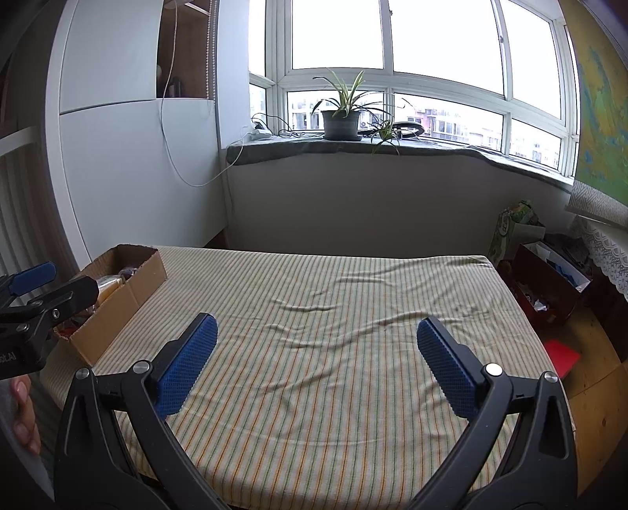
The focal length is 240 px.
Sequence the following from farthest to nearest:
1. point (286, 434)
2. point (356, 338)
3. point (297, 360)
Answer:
point (356, 338), point (297, 360), point (286, 434)

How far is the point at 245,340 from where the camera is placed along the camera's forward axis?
0.293 m

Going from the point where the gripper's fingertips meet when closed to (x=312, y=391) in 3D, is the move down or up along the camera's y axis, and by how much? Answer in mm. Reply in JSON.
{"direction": "down", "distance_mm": 117}

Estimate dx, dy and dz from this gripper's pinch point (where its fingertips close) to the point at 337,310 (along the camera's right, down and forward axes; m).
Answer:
(0.031, 0.054, 0.212)

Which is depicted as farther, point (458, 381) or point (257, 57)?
point (257, 57)

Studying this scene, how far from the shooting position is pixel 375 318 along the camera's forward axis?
0.324 m

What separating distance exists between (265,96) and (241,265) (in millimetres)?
1306

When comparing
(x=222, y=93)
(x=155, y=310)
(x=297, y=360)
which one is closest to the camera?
(x=297, y=360)

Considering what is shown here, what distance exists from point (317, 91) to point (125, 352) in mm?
1588

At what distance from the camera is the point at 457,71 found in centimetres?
105.4

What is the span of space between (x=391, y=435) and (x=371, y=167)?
739 millimetres

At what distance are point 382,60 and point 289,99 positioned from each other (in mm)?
659

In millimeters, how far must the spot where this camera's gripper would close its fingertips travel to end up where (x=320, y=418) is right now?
149

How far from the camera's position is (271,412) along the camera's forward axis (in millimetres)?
203

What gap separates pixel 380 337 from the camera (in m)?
0.292

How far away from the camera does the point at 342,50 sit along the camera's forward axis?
1.139m

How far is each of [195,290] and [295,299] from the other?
180mm

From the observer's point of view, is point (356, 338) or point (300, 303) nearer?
point (356, 338)

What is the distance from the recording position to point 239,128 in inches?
36.54

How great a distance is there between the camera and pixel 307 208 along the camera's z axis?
0.855 metres

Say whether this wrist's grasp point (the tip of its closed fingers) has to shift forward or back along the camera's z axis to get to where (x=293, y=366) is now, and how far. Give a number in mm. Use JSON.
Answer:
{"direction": "forward", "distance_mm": 128}

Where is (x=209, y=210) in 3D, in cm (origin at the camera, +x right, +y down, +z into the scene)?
(-38.4, -13.9, 81.8)

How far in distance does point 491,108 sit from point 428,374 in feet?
5.683

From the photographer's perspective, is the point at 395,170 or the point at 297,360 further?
the point at 395,170

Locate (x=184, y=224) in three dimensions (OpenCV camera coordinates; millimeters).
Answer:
(-412, -74, 681)

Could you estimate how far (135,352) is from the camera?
24.7 cm

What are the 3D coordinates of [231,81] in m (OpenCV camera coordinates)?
(-0.343, -0.687, 0.779)
